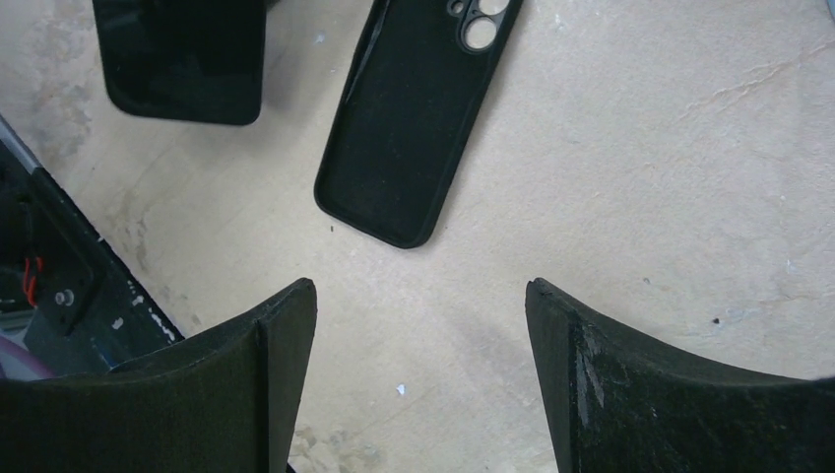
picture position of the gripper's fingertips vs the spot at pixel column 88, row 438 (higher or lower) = higher
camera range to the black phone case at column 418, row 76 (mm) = 228
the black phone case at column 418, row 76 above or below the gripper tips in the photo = above
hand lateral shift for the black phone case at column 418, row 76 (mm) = left: 2
